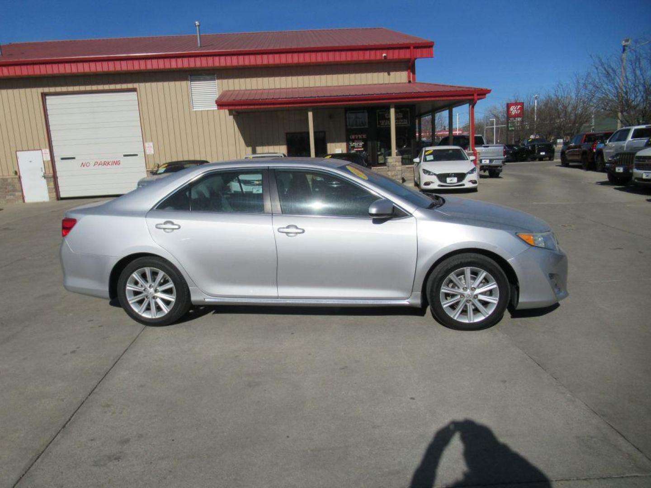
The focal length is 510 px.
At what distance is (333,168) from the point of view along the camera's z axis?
190 inches

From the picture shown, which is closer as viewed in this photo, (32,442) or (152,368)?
(32,442)

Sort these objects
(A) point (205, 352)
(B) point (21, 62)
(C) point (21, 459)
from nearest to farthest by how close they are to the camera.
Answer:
(C) point (21, 459) → (A) point (205, 352) → (B) point (21, 62)

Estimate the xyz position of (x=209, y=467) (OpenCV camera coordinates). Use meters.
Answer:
(-0.64, 1.24, 2.86)

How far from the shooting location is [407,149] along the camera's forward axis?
22.2 m

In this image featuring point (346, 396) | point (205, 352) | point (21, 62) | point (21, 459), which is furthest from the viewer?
point (21, 62)

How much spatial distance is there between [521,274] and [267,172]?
8.18ft

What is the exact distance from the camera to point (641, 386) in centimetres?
356

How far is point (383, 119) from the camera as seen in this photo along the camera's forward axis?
21.7 meters

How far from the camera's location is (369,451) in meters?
2.96

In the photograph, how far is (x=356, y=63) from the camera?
21.0 metres

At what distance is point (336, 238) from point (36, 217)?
13334mm

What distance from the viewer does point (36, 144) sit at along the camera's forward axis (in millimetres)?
19922

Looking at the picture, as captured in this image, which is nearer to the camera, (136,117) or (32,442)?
(32,442)

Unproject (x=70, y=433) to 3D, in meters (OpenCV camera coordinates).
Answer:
(-1.62, 1.20, 3.25)

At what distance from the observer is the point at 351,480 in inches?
107

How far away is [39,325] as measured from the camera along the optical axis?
523 centimetres

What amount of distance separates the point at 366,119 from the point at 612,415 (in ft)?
63.7

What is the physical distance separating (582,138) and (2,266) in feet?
91.3

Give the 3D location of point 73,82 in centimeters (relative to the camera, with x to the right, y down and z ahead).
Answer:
(-966, -621, 1969)

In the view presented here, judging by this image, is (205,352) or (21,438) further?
(205,352)

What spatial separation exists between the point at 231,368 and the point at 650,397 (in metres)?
2.98

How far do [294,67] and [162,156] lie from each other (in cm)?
641
